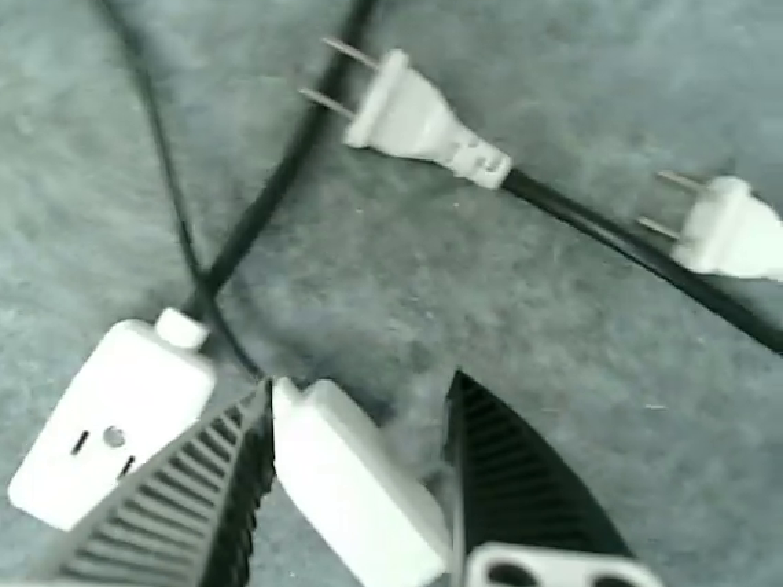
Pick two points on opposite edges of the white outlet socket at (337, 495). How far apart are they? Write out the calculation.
Real span ≈ 2.4 cm
Edge pixels: (307, 520), (389, 454)
Span in pixels = √((389 − 307)² + (520 − 454)²) = 105 px
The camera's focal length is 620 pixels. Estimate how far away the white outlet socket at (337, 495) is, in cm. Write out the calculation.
Distance from the camera = focal length × real span / span in pixels = 620 × 2.4 / 105 = 14.2 cm
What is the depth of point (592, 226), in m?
0.151
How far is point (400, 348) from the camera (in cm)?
15.9
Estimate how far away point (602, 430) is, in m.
0.163
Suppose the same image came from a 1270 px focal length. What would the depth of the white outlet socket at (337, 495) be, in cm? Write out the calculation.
Distance from the camera = focal length × real span / span in pixels = 1270 × 2.4 / 105 = 29.0 cm
